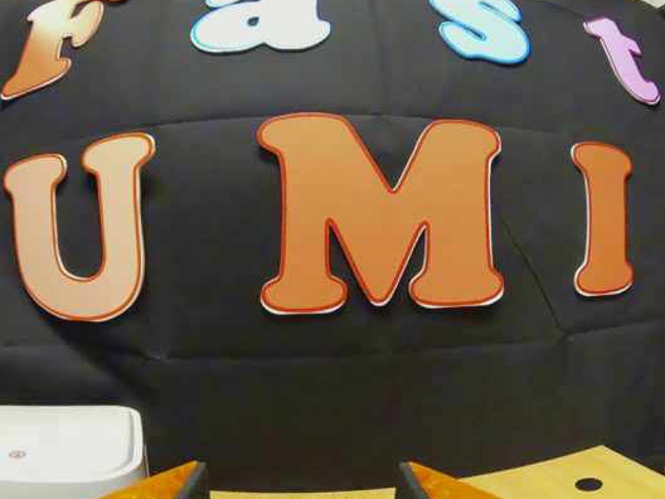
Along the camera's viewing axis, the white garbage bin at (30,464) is 225mm out.
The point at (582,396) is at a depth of 618mm.
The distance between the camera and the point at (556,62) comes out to 623mm.
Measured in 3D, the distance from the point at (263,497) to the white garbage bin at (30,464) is 516mm.
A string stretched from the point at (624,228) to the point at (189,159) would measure 766mm.
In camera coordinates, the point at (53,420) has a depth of 336mm.
